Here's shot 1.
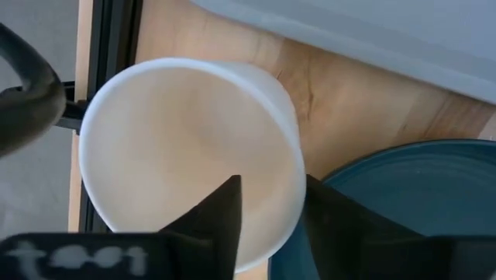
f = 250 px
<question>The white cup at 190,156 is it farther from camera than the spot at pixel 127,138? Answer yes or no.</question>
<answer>yes</answer>
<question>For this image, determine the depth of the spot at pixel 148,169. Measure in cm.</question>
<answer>approx. 12.2 cm</answer>
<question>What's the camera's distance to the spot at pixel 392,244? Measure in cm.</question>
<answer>approx. 4.9 cm</answer>
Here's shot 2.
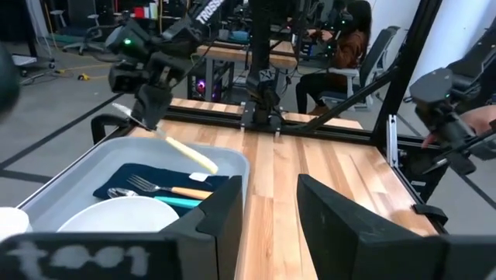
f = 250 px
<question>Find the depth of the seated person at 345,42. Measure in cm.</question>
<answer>approx. 218.9 cm</answer>
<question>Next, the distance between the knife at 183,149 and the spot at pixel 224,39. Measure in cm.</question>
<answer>approx. 176.0 cm</answer>
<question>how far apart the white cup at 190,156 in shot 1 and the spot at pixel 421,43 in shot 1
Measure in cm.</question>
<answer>approx. 14.6 cm</answer>
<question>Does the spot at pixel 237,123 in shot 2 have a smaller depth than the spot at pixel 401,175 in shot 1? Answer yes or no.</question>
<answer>no</answer>
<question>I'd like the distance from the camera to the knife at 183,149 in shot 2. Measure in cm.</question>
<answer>approx. 60.8 cm</answer>
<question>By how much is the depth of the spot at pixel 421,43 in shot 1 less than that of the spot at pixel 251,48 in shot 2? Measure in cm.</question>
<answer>53.2 cm</answer>
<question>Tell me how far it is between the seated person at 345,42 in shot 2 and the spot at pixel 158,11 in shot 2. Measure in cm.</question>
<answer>approx. 281.7 cm</answer>
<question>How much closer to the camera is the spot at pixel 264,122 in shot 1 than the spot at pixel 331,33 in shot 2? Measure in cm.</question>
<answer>206.2 cm</answer>
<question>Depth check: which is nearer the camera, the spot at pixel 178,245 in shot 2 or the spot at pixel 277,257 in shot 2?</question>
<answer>the spot at pixel 178,245 in shot 2</answer>
